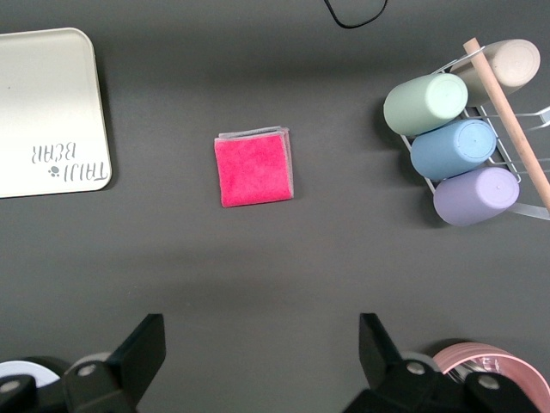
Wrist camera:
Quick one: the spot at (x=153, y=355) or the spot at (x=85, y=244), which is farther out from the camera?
The spot at (x=85, y=244)
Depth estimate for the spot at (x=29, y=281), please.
About 62.3 cm
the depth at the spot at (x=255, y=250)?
About 58.9 cm
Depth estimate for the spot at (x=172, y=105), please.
About 55.9 cm
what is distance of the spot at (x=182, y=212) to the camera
About 58.5 cm
